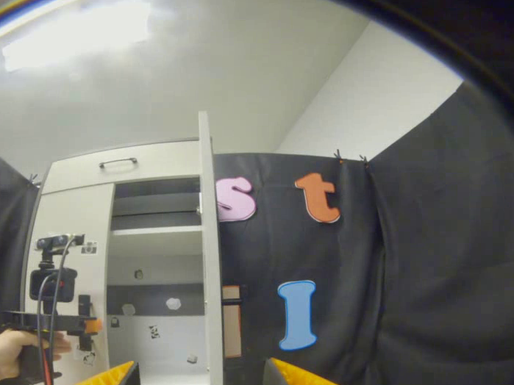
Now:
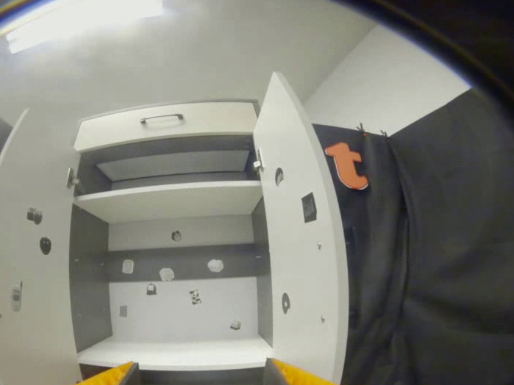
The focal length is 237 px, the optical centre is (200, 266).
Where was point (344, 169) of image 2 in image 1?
[314, 202]
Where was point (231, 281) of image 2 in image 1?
[188, 318]
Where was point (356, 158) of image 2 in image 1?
[328, 188]
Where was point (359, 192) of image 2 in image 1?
[330, 225]
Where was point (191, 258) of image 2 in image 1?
[151, 296]
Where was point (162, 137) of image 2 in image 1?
[118, 181]
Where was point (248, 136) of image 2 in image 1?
[197, 178]
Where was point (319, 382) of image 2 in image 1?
on the gripper
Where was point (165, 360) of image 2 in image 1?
out of view
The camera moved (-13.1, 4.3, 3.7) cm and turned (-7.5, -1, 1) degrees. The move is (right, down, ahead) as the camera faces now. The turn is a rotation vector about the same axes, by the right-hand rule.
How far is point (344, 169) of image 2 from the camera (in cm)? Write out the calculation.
Match in image 1: (314, 202)
Lens distortion: too large to triangulate
Depth by eye ≈ 84.2 cm
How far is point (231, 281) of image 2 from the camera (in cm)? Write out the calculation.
Match in image 1: (188, 318)
Lens distortion: too large to triangulate
Depth by eye ≈ 79.2 cm
